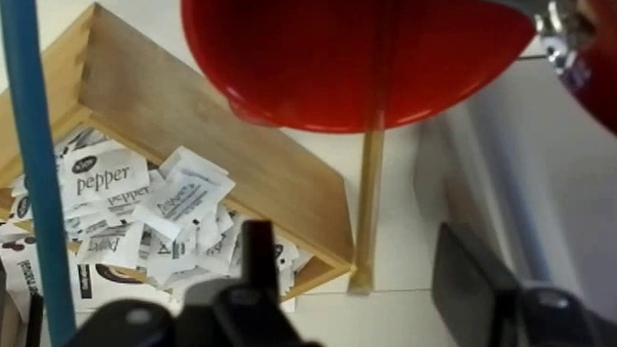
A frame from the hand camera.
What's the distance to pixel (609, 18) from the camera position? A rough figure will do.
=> Roughly 145 millimetres.
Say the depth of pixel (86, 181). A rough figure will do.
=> It's 288 millimetres away.
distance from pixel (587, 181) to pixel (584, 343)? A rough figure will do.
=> Looks like 198 millimetres.
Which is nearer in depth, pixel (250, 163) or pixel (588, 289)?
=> Pixel (588, 289) is in front.
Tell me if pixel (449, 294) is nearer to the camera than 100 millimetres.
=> No.
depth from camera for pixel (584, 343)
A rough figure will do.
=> Approximately 112 millimetres.
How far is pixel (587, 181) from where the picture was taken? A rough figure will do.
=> 296 millimetres or so.
